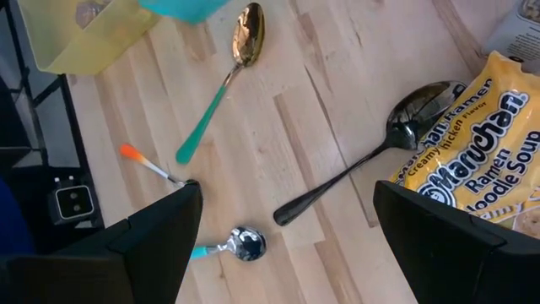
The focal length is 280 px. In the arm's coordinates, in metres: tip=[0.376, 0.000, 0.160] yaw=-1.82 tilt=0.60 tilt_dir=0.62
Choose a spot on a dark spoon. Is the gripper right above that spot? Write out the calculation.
Dark spoon: at (371, 156)
Going straight down, the gripper lands at: (361, 173)
Offset right in the picture ≈ 0.009 m
Offset up in the picture ≈ 0.016 m
Picture right, in the arm's axes = (cos(yaw), sin(yaw)) = (cos(-1.82), sin(-1.82)) = (-0.247, -0.969)
Picture up, in the arm's axes = (-sin(yaw), cos(yaw)) = (0.969, -0.247)
Move = offset right · picture right + offset up · picture up = 0.009 · (-0.247, -0.969) + 0.016 · (0.969, -0.247) = (0.013, -0.013) m
Target = tip + move = (0.376, 0.000) + (0.013, -0.013) = (0.389, -0.013) m
Distance to move = √(0.013² + (-0.013)²) = 0.018 m
Lined up (within 0.02 m)? 0.018 < 0.02, so yes
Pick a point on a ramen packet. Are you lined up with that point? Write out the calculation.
Ramen packet: at (472, 152)
Going straight down, the gripper lands at: (361, 173)
Offset right in the picture ≈ 0.078 m
Offset up in the picture ≈ 0.019 m
Picture right, in the arm's axes = (cos(yaw), sin(yaw)) = (cos(-1.82), sin(-1.82)) = (-0.247, -0.969)
Picture up, in the arm's axes = (-sin(yaw), cos(yaw)) = (0.969, -0.247)
Move = offset right · picture right + offset up · picture up = 0.078 · (-0.247, -0.969) + 0.019 · (0.969, -0.247) = (-0.001, -0.080) m
Target = tip + move = (0.376, 0.000) + (-0.001, -0.080) = (0.375, -0.080) m
Distance to move = √((-0.001)² + (-0.080)²) = 0.080 m
Lined up (within 0.02 m)? 0.080 ≥ 0.02, so no
